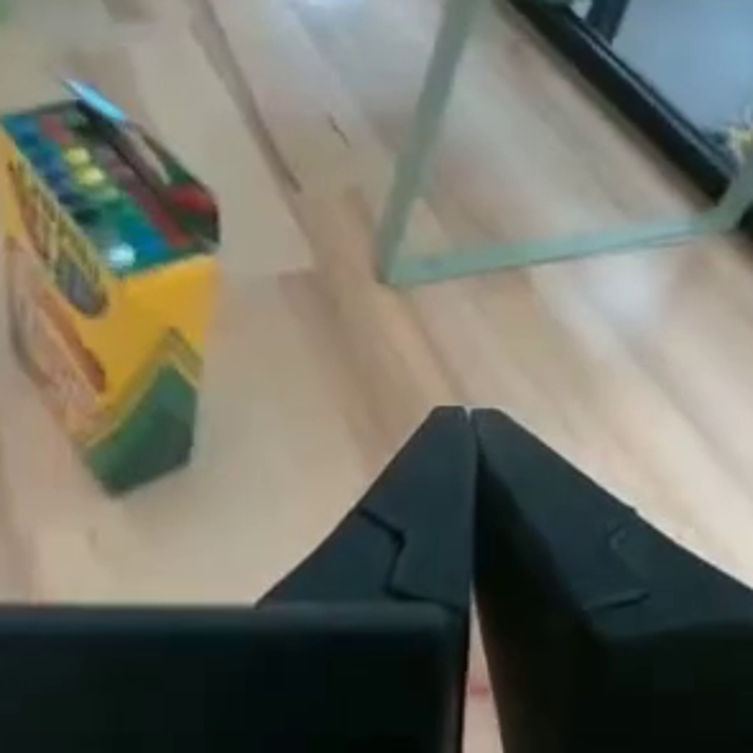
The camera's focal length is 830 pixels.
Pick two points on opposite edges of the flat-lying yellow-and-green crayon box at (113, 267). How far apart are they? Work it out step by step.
True size ≈ 11.5 cm
Edges: (100, 107), (131, 486)
Size in the image = √((131 − 100)² + (486 − 107)²) = 380 px
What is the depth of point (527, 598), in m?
0.074
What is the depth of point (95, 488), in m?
0.260
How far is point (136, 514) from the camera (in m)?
0.257
